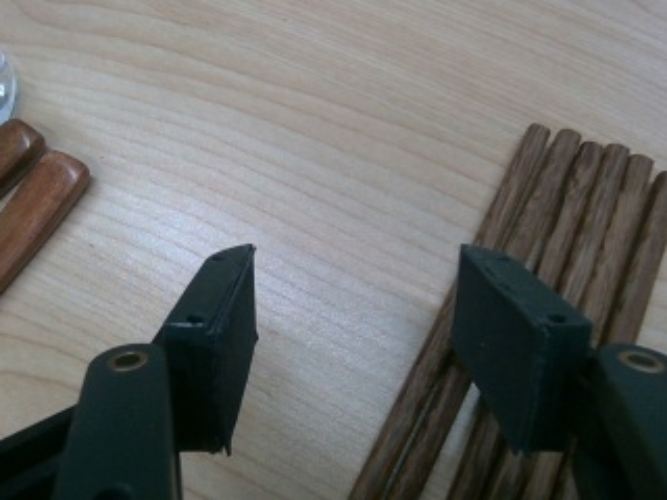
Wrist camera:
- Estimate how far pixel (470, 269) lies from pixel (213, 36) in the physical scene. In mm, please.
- Somewhere around 131 mm.
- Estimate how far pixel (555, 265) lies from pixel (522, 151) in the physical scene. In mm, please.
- Somewhere around 38 mm.
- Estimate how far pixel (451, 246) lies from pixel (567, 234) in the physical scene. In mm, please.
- Somewhere around 32 mm.
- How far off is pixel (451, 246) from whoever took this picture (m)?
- Close to 0.13 m.
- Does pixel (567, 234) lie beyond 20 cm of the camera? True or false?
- false
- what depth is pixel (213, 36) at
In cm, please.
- I'd say 16 cm.
